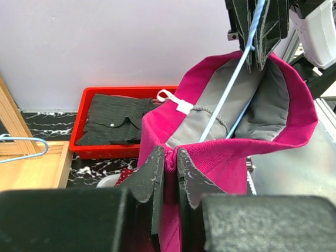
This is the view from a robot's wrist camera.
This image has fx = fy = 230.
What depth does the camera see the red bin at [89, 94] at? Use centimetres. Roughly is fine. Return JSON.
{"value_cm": 86}
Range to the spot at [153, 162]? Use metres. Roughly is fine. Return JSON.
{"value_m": 0.11}
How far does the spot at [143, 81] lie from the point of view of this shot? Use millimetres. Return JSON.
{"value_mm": 868}
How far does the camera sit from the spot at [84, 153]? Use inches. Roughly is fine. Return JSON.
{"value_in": 28}
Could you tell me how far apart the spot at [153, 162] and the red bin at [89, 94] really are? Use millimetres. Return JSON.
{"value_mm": 814}
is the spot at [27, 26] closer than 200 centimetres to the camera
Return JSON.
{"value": true}
